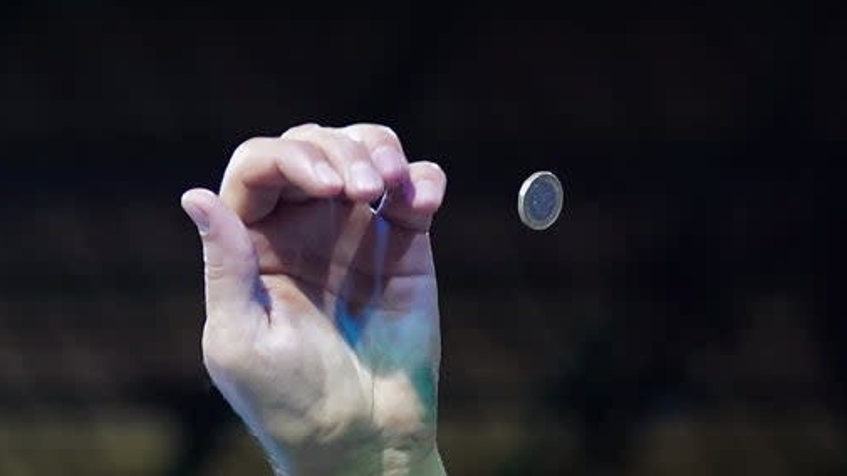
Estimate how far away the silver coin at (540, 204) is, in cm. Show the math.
Edge pixels: (541, 170), (541, 231)
Physical size ≈ 2.6 cm
Size in pixels = 231 − 170 = 61 px
Focal length ≈ 10060 px
Distance from the camera = focal length × physical size ÷ size in pixels = 10060 × 2.6 ÷ 61 = 428.8 cm
